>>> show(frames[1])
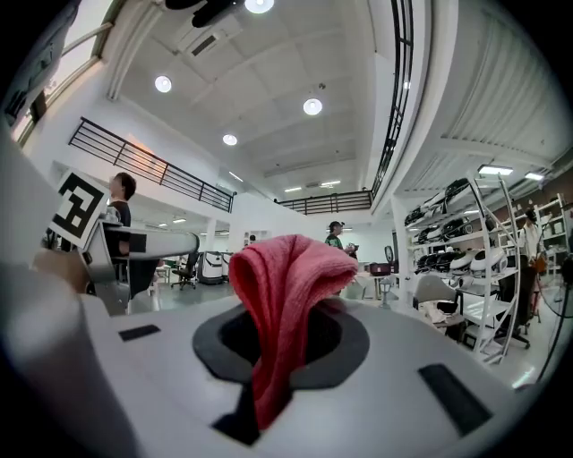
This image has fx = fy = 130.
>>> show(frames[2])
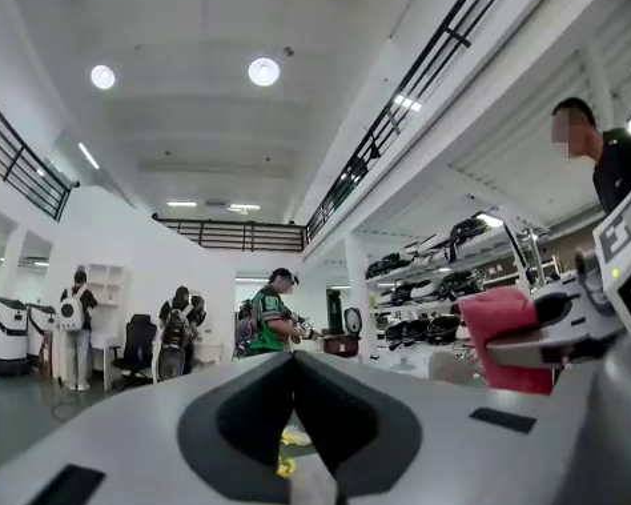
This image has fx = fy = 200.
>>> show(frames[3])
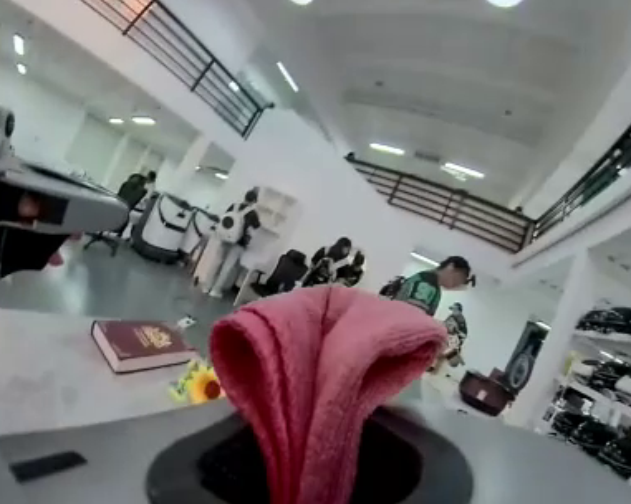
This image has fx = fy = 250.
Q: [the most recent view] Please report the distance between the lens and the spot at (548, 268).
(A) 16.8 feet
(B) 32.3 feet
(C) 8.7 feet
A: (C)
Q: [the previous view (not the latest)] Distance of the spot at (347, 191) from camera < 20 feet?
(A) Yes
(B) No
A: (A)
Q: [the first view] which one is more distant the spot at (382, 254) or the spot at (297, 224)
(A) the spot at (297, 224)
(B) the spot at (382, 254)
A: (B)
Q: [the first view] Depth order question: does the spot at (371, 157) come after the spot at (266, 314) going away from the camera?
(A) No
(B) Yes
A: (B)
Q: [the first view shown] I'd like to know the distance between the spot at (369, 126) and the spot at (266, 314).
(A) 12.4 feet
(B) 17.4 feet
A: (B)
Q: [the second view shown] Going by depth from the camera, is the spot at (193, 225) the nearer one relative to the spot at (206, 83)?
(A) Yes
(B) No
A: (B)
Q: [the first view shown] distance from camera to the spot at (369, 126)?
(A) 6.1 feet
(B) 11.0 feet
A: (B)
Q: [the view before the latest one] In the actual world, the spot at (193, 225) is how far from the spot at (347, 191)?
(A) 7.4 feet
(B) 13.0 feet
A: (B)
